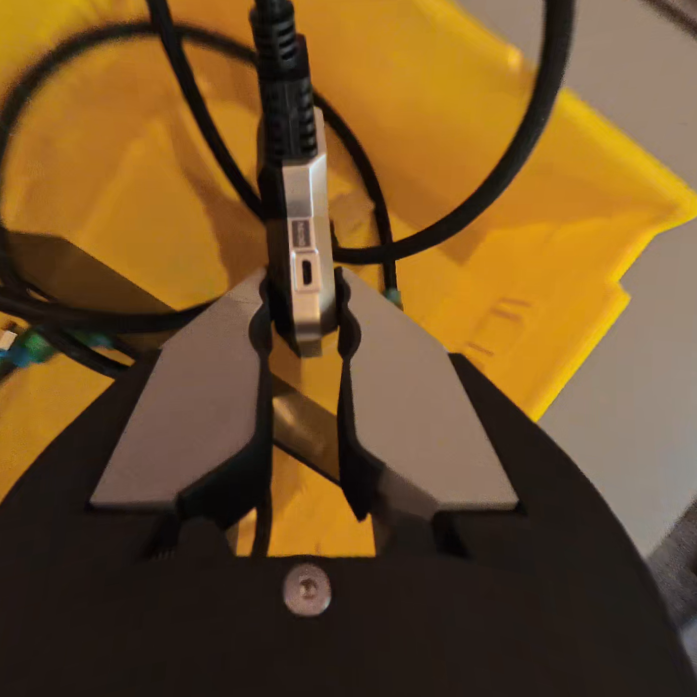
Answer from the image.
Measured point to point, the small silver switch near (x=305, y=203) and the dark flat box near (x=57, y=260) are 5.1 inches apart.
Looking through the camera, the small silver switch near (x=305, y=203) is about 3.9 inches away.
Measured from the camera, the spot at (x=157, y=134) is 7.6 inches away.
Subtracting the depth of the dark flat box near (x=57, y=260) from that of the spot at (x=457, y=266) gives 2.7 inches.
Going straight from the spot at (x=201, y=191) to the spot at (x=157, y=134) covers 1.4 inches.
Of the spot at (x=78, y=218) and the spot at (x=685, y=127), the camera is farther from the spot at (x=685, y=127).
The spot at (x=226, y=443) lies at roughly 2.8 inches from the camera.
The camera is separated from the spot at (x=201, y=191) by 7.9 inches.
